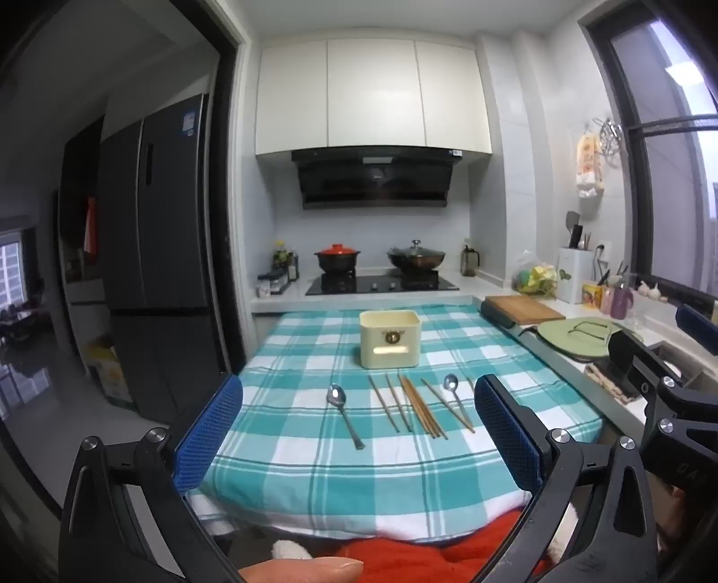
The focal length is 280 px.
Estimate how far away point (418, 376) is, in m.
0.675
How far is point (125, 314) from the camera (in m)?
1.164
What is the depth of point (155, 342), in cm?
119.2
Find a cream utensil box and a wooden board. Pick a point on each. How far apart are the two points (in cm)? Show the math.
Cream utensil box: at (392, 332), depth ≈ 69.6 cm
Wooden board: at (524, 310), depth ≈ 87.2 cm
Gap in the image plane ≈ 51.9 cm
Depth gap = 87.2 - 69.6 = 17.6 cm
Total distance = sqrt(gap in the image plane^2 + depth gap^2) = sqrt(51.9^2 + 17.6^2) = 54.8 cm
